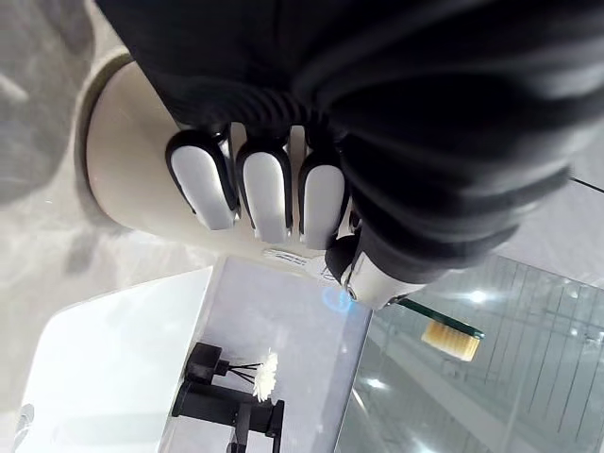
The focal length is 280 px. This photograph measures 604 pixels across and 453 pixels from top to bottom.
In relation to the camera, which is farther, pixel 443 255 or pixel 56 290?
pixel 56 290

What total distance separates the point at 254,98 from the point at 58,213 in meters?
0.119

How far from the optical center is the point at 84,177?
0.134 metres

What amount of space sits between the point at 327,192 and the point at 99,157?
10.6 cm

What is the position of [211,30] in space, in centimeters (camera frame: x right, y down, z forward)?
(-1.8, -3.9, 5.2)

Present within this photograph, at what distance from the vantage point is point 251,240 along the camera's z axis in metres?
0.134

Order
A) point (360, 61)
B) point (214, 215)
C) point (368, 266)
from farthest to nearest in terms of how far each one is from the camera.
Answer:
point (214, 215) > point (368, 266) > point (360, 61)

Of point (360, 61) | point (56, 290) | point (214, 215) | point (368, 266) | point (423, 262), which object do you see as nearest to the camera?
point (360, 61)

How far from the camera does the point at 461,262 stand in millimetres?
63

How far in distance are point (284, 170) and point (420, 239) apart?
0.049 m

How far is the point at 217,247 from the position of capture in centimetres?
14.5

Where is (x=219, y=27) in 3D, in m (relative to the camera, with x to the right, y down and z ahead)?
(-0.017, -0.039, 0.051)

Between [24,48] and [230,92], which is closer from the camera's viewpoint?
[230,92]

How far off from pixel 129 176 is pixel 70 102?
35 mm

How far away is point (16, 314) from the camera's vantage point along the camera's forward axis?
0.394ft

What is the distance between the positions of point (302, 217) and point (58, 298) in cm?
13.8

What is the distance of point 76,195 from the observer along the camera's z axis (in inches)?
5.24

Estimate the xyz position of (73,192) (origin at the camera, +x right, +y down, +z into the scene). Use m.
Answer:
(-0.111, -0.022, 0.131)

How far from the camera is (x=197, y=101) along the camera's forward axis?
2.82 inches

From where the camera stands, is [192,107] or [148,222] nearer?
[192,107]

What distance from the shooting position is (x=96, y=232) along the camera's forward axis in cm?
15.5

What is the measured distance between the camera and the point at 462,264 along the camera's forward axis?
0.064 m

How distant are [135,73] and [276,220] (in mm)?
87
